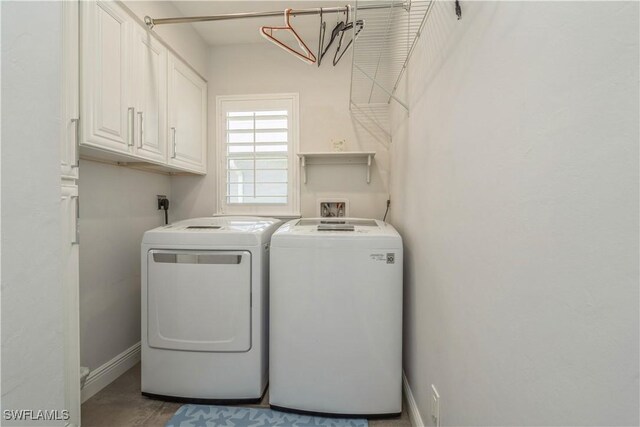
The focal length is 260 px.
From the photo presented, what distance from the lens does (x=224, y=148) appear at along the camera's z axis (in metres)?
2.34

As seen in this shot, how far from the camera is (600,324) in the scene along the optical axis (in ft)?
1.27

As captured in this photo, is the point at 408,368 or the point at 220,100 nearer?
the point at 408,368

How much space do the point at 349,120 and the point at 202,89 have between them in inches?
52.2

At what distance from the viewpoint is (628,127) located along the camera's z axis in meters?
0.35

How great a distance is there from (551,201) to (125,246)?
2.24 meters

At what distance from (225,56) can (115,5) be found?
104 centimetres

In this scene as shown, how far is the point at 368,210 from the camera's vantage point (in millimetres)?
2256

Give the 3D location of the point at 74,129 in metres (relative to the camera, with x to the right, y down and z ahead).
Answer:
(-1.12, -0.38, 1.16)

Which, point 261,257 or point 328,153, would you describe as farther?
point 328,153

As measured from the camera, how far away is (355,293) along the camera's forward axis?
4.37 feet

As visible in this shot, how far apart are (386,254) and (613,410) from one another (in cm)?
97

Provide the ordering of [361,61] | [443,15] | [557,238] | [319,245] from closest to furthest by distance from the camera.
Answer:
[557,238] → [443,15] → [319,245] → [361,61]

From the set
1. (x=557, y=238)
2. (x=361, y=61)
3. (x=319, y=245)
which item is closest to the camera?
(x=557, y=238)

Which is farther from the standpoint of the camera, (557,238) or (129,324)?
(129,324)

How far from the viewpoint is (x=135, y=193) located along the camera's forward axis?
6.18 feet

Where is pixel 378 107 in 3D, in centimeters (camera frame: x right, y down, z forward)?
(51, -93, 224)

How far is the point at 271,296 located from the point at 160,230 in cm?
78

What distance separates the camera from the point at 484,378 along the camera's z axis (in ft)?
2.26

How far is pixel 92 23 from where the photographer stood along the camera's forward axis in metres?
1.23

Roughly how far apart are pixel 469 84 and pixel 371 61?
113 cm

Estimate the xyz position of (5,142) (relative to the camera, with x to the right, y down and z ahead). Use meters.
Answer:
(-0.58, -0.13, 0.47)

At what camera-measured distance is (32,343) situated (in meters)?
0.51
